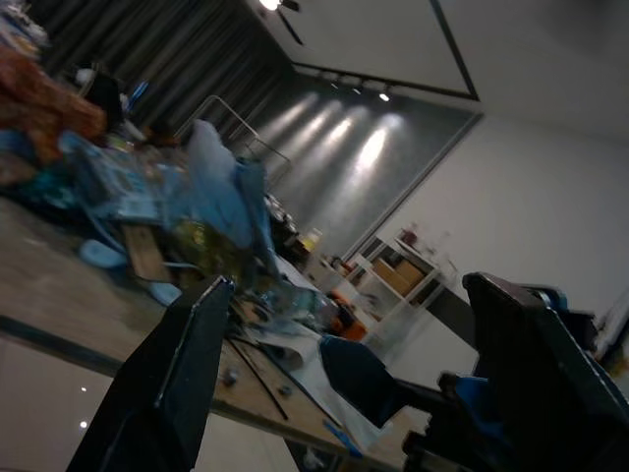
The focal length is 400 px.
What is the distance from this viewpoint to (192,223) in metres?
0.517

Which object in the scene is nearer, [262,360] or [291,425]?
[291,425]

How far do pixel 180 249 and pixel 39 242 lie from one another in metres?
0.164

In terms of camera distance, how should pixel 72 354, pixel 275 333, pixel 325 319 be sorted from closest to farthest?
1. pixel 72 354
2. pixel 275 333
3. pixel 325 319

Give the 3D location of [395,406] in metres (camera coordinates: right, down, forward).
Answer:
(0.049, 0.109, 0.250)

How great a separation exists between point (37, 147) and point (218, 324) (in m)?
0.493

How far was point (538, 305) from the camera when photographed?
0.082m

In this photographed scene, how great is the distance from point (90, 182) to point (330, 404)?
1.372 ft

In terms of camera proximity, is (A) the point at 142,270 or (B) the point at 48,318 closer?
(B) the point at 48,318

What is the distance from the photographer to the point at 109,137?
550 mm

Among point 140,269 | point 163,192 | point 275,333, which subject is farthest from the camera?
point 275,333

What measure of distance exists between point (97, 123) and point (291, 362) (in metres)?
0.429

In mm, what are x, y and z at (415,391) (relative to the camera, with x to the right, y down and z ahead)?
(60, 97, 243)

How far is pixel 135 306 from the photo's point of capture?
1.298 feet

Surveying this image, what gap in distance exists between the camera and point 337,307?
3.020 feet

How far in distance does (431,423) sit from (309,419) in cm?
28.9

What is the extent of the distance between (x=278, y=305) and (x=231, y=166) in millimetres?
273

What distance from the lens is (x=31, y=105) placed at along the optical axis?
0.468m

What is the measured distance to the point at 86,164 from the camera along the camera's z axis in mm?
425

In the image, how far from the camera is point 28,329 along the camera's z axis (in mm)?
263

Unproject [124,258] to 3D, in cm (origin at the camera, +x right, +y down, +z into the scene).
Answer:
(-20.9, 2.5, 42.5)

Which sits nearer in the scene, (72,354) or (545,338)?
(545,338)

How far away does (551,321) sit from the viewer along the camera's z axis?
7.8 centimetres
